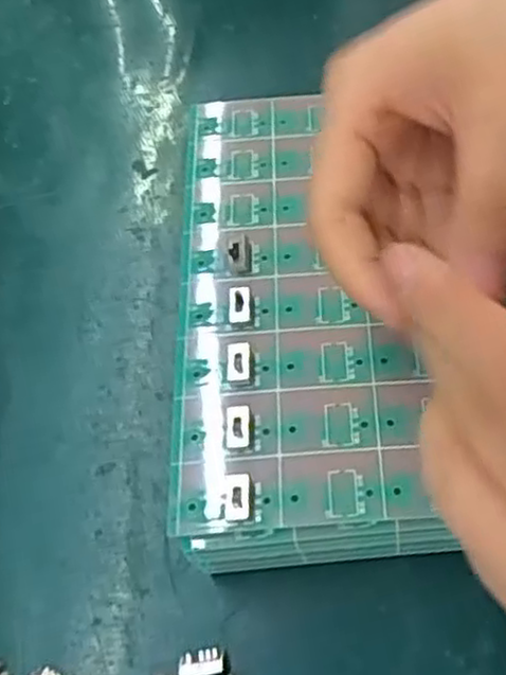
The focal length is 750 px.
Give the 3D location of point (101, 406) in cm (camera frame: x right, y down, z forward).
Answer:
(-5.4, 2.4, 29.1)

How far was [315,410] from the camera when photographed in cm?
23.6

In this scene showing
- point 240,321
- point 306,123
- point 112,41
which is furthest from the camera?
point 112,41

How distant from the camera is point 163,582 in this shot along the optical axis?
0.261m

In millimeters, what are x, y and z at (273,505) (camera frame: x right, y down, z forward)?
(7, 48, 225)

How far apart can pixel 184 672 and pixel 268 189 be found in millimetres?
163

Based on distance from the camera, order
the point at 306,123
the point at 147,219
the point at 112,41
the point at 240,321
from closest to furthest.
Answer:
the point at 240,321 → the point at 306,123 → the point at 147,219 → the point at 112,41

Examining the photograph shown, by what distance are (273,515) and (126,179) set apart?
17.7cm

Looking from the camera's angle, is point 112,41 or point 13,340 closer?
point 13,340

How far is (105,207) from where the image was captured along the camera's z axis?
33.3 cm

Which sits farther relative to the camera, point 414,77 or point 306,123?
point 306,123

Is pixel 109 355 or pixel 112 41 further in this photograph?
pixel 112 41

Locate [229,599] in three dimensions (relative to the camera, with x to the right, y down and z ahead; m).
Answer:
(-0.006, 0.084, 0.255)

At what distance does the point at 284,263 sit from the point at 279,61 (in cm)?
15.8

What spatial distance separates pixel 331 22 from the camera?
374mm

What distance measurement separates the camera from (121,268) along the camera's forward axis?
31.8 centimetres

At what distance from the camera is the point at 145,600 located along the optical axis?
10.22 inches

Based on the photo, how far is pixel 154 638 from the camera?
253 millimetres

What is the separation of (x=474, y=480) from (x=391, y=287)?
59 mm

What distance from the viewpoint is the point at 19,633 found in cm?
25.9

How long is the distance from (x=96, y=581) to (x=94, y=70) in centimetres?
23.6

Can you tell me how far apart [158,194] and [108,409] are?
100 mm

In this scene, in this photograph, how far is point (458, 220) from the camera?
194mm
